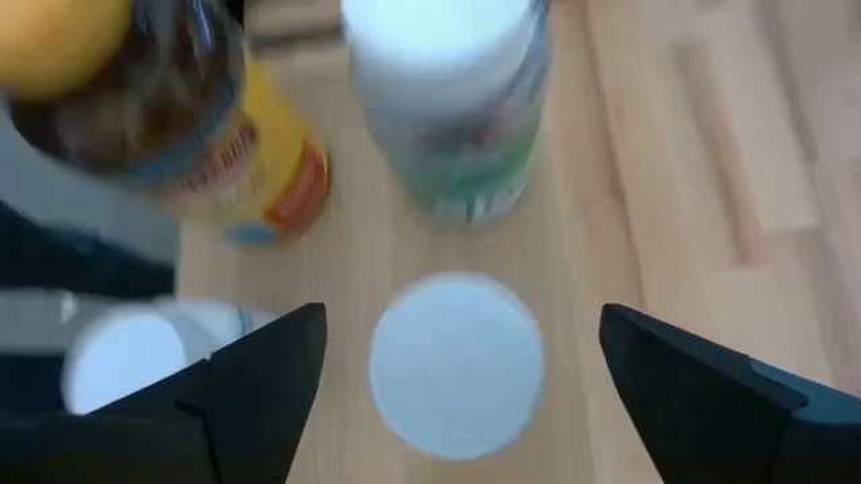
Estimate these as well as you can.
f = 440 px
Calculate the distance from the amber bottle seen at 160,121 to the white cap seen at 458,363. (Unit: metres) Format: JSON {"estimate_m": 0.110}
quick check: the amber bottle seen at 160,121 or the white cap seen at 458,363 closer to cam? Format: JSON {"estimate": "white cap"}
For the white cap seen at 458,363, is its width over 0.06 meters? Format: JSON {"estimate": false}
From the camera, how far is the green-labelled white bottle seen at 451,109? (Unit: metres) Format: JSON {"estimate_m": 0.116}
